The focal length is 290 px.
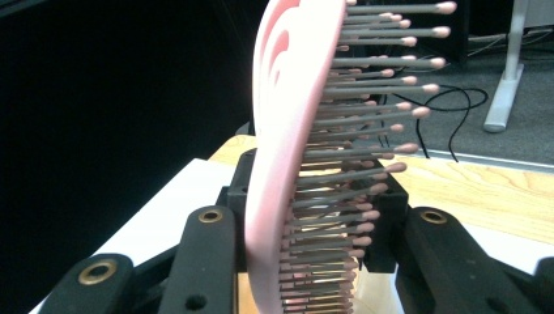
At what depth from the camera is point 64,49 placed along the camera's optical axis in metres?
0.865

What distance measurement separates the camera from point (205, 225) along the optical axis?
2.71 inches

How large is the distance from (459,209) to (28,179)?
3.551ft

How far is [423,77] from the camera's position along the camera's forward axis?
1.579 m

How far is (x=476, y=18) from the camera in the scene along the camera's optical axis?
1379mm

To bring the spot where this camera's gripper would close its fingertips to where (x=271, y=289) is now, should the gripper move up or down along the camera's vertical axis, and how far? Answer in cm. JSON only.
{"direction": "down", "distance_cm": 2.7}

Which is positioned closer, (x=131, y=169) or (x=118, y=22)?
(x=118, y=22)

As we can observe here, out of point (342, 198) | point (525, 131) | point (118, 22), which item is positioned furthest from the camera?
point (525, 131)

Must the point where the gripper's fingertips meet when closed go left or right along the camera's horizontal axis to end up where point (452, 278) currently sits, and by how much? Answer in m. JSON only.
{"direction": "right", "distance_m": 0.024}

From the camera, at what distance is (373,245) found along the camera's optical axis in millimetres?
80

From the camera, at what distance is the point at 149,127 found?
1.122 meters

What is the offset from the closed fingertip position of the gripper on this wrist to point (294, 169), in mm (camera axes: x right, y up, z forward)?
(-5, 4, -54)

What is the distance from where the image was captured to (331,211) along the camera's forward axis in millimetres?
73

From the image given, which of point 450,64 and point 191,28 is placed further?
point 450,64

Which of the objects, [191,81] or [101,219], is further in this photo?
[191,81]

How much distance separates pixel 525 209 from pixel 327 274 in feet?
0.908

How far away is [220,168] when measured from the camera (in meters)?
0.448

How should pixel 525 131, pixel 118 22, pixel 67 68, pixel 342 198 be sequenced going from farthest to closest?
1. pixel 525 131
2. pixel 118 22
3. pixel 67 68
4. pixel 342 198

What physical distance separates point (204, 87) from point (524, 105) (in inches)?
53.81

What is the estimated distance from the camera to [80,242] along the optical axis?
98.0cm

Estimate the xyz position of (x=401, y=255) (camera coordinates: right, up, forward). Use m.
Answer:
(0.034, -0.027, 0.076)

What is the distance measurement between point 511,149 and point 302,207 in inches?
50.26

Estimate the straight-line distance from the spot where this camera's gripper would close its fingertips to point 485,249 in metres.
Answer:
0.204

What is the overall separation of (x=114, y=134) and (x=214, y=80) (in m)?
0.518

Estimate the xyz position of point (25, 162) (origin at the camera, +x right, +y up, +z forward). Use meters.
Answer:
(-0.741, -0.019, 0.833)

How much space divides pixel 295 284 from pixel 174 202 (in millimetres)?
378

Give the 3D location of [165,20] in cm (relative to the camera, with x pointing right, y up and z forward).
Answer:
(-43.1, 52.9, 109.7)
